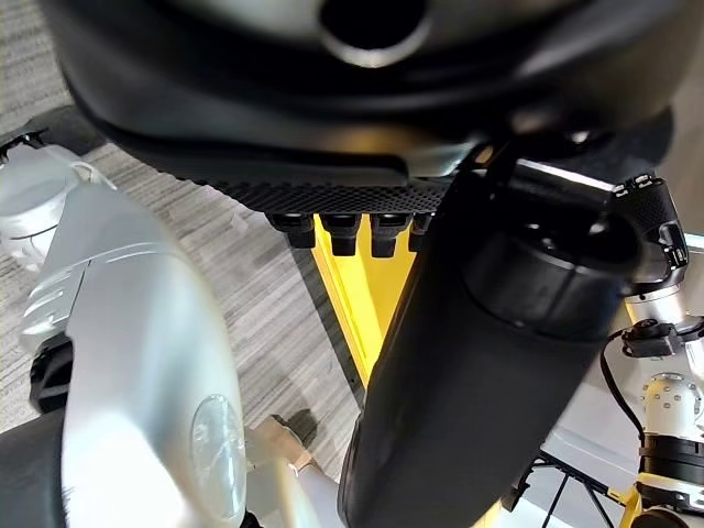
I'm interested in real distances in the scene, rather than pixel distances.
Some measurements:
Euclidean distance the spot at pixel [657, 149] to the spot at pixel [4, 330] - 82 centimeters
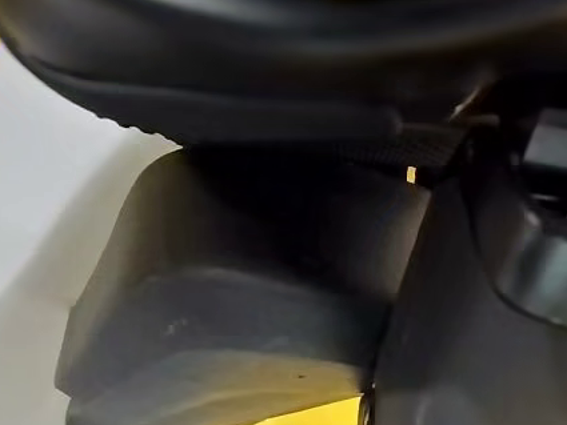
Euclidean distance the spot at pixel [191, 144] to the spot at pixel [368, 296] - 5 centimeters
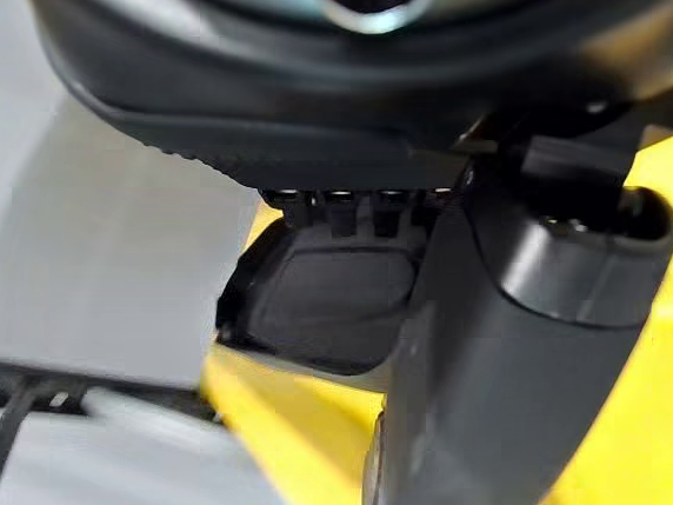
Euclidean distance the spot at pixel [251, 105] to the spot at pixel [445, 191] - 5 centimeters
